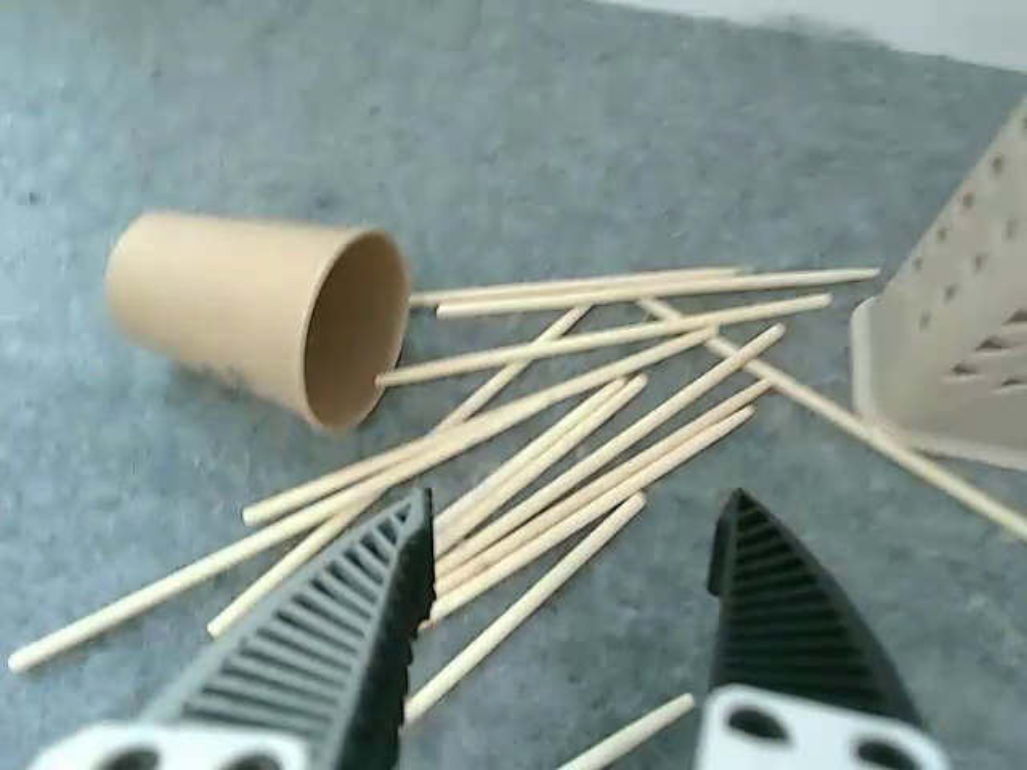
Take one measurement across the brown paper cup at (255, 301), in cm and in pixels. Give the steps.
Physical span ≈ 5.0 cm
Endpoints: (248, 388), (263, 222)
Span in the image = √((263 − 248)² + (388 − 222)²) = 167 px
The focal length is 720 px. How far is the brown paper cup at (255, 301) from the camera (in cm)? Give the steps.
Distance from the camera = focal length × physical span / span in the image = 720 × 5.0 / 167 = 21.6 cm
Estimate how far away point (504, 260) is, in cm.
28.3
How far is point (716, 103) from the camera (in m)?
0.32
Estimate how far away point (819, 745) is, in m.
0.07
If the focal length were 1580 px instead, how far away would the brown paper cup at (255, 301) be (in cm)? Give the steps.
Distance from the camera = focal length × physical span / span in the image = 1580 × 5.0 / 167 = 47.3 cm
